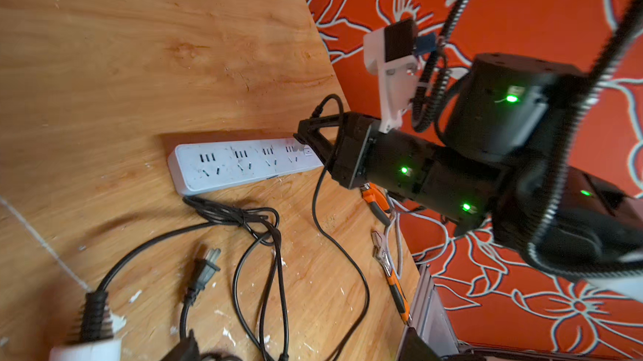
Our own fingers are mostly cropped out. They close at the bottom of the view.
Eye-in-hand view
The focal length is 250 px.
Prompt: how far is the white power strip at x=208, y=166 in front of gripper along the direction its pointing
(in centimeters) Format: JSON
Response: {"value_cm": 17.9}

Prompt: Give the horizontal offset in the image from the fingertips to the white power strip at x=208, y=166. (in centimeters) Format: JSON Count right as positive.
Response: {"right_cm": -9.2}

